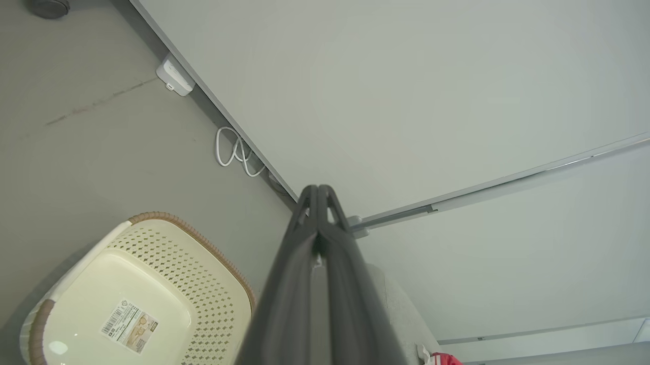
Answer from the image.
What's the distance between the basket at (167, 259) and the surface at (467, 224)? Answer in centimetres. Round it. 92cm.
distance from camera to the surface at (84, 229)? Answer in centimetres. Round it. 40cm.
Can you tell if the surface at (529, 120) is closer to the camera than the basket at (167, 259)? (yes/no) No.
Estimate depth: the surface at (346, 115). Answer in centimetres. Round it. 70cm.
